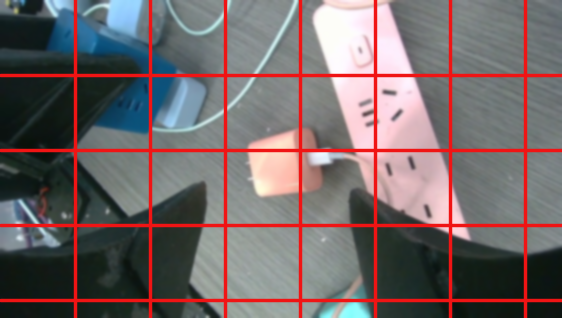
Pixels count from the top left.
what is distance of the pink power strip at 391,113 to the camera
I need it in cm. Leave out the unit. 16.3
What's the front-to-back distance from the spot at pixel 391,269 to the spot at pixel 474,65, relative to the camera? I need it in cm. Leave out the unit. 7.5
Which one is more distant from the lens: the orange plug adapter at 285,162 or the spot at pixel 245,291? spot at pixel 245,291
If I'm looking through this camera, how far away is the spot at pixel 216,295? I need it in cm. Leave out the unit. 26.6
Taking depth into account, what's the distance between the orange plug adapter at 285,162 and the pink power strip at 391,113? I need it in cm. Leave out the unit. 7.2
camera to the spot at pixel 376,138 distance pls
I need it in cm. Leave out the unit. 16.8
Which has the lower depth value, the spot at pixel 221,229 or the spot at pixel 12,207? spot at pixel 221,229
